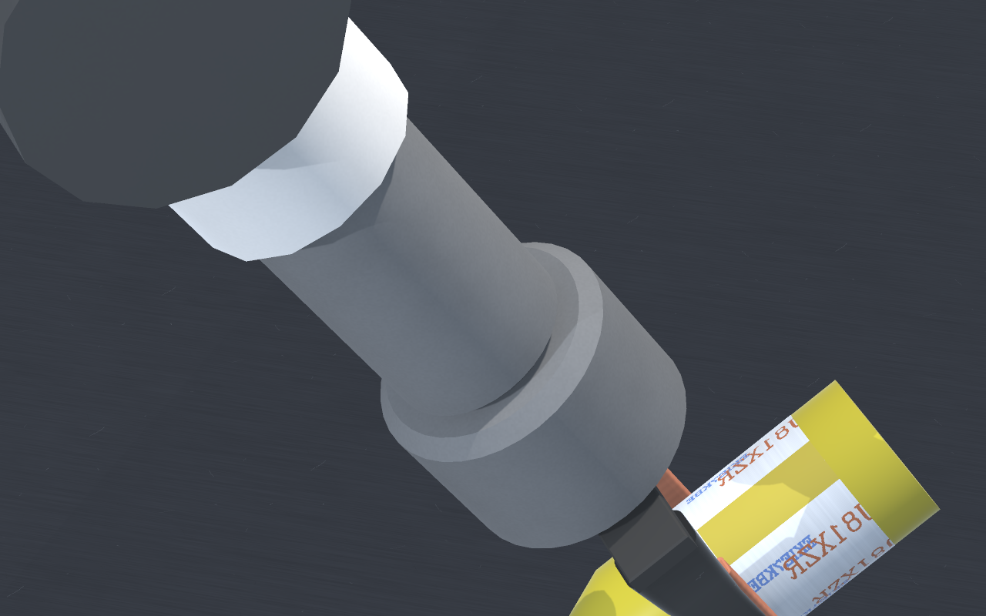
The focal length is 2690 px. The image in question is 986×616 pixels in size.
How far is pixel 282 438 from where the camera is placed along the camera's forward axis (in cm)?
195.4

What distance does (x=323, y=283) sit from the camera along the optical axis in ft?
1.925

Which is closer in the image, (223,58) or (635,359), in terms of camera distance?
(223,58)

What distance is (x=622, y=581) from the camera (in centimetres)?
70.5

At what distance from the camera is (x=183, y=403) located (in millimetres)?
1985

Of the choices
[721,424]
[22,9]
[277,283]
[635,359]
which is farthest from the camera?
[277,283]

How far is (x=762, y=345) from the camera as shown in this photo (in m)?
2.033

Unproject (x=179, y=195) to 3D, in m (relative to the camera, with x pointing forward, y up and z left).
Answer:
(0.534, 0.022, 0.062)

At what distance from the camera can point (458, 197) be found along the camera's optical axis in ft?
1.958

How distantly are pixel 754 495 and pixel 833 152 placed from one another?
1.553 meters

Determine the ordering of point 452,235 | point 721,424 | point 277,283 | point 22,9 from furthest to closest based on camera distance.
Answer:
point 277,283 > point 721,424 > point 452,235 > point 22,9

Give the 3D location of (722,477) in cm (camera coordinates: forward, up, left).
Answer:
(70.9, -4.5, -6.0)

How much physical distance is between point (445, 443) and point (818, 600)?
0.133m

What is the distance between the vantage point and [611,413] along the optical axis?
628 mm

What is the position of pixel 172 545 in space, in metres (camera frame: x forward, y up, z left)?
(1.869, -0.165, 0.223)

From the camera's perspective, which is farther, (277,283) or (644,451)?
(277,283)

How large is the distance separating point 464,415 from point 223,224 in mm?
89

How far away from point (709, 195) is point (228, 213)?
1.636 metres

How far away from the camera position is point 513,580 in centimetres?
184.0

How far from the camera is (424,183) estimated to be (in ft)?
1.921

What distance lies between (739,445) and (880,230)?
0.936ft

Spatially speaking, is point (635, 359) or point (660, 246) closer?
point (635, 359)

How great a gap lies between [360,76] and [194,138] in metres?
0.048
